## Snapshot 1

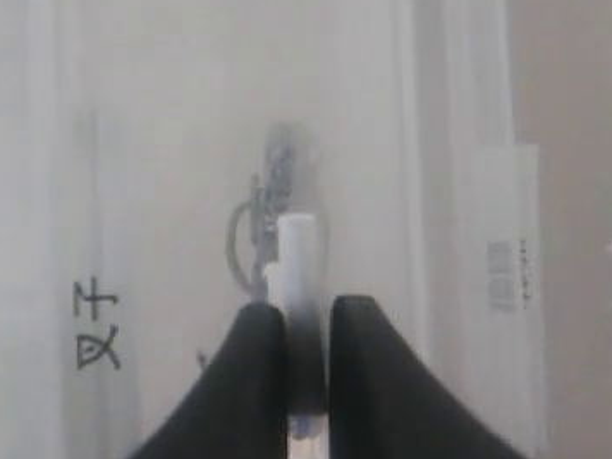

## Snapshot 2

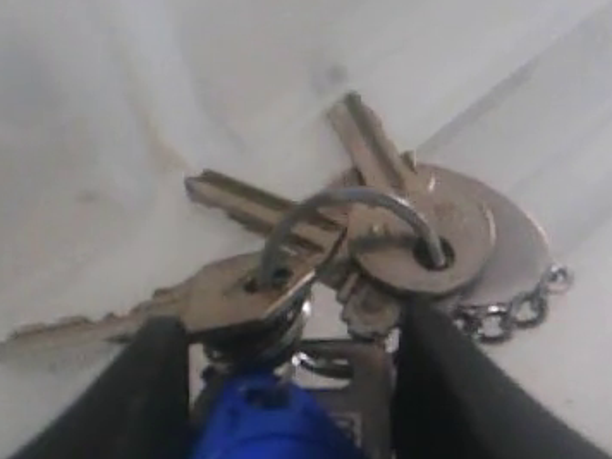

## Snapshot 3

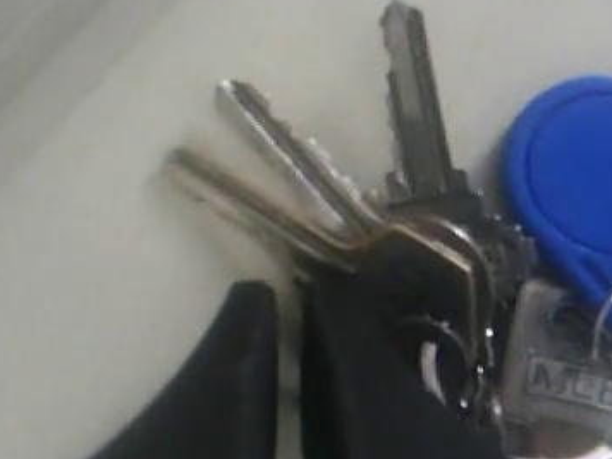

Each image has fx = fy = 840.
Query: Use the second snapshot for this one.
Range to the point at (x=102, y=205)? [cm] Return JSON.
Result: {"answer_cm": 25}
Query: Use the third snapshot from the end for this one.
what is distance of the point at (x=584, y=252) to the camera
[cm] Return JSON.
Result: {"answer_cm": 18}
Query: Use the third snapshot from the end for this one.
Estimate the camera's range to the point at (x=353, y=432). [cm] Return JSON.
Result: {"answer_cm": 9}
